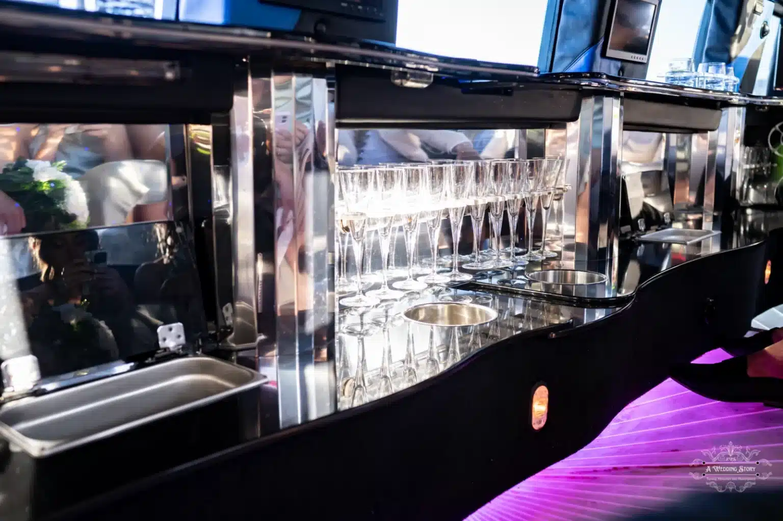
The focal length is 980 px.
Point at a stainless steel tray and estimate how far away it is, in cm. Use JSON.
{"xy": [678, 236], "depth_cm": 222.5}
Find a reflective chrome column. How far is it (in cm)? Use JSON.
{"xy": [296, 237], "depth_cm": 132.0}
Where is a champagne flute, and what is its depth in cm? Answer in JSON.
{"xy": [359, 226], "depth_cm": 145.6}
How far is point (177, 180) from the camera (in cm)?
131.7
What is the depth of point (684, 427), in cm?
152.9
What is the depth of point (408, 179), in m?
1.51
